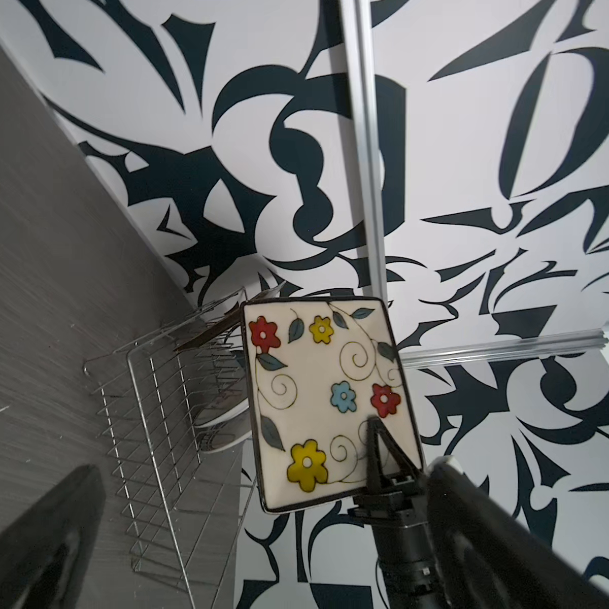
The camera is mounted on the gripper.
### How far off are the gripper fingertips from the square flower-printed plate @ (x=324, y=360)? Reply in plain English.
Something like 33.9 cm.

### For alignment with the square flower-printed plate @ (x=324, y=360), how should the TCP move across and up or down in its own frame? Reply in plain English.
It's 8.4 cm right and 17.3 cm down in the gripper's frame.

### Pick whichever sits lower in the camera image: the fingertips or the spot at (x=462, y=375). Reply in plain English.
The fingertips are lower in the camera image.

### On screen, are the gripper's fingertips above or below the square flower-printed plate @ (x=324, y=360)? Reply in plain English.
The gripper's fingertips appear below the square flower-printed plate @ (x=324, y=360) in the 2D image.

